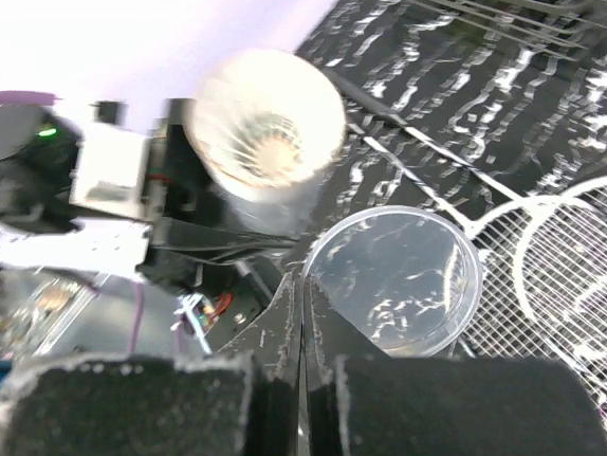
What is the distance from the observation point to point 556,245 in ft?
1.36

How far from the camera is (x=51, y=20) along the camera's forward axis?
23.84 inches

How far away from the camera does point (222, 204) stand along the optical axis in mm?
371

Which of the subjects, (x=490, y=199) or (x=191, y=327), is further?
(x=191, y=327)

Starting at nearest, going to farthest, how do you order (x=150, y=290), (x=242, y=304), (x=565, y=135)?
(x=565, y=135) → (x=242, y=304) → (x=150, y=290)

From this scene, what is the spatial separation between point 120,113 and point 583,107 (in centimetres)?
47.4

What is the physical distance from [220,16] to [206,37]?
43mm

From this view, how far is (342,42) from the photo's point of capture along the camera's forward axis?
71.6 cm

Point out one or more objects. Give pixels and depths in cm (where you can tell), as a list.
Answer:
- clear cap (397, 278)
- shuttlecocks (270, 145): 20.0 cm

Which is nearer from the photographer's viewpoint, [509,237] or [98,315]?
[509,237]

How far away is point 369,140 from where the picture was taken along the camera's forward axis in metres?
0.60

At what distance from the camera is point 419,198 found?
1.729 ft

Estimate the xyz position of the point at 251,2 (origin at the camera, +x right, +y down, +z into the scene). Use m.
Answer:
(-0.093, -0.402, 0.737)

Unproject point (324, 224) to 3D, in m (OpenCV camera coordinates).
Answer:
(0.030, -0.004, 0.596)

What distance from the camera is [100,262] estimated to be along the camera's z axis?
21.46 inches

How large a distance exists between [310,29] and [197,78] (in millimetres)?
233

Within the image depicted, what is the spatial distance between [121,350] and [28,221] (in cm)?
49.3

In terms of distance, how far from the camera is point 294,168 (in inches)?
7.65
